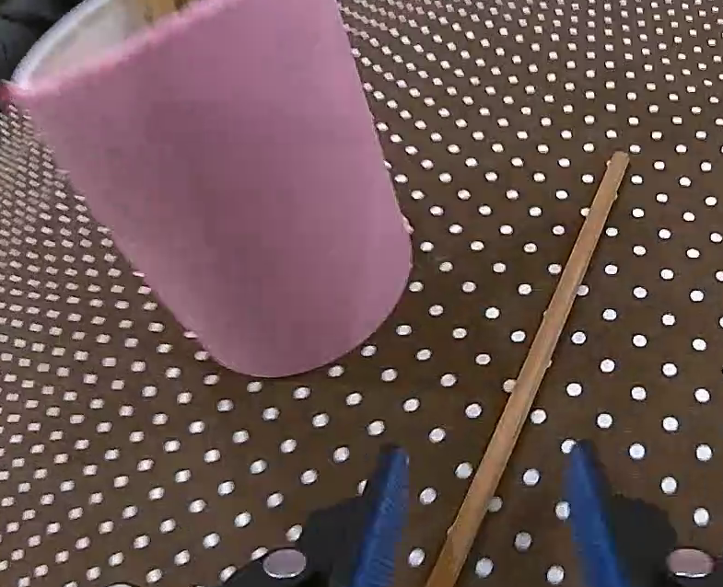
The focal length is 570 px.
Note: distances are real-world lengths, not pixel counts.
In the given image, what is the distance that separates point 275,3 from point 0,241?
27.6 centimetres

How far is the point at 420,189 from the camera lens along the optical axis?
8.19 inches

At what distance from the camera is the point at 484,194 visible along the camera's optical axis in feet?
0.65

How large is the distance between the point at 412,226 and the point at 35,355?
17.3 centimetres

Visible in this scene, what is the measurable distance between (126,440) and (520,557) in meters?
0.13

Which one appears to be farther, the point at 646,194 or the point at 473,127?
the point at 473,127

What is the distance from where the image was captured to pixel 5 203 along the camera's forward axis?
0.32m

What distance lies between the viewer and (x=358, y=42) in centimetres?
29.3

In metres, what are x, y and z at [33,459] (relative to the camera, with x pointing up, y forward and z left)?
(-0.061, 0.190, 0.132)

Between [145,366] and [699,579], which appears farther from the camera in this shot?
[145,366]

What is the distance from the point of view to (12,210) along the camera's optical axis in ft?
1.02

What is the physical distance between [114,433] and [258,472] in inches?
2.46

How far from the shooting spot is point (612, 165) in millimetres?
187

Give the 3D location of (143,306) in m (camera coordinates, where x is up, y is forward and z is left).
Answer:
(-0.004, 0.215, 0.088)

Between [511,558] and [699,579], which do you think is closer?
[699,579]

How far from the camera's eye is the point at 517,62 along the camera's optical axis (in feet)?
0.80

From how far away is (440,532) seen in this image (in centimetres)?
13.4

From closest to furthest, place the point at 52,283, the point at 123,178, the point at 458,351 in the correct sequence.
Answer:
the point at 123,178 < the point at 458,351 < the point at 52,283

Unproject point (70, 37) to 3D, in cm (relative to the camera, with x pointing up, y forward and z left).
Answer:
(6.9, 13.0, 8.3)

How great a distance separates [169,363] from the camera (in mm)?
194

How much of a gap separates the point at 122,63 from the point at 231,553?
126 millimetres

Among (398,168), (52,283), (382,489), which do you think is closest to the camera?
(382,489)

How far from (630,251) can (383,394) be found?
0.09m
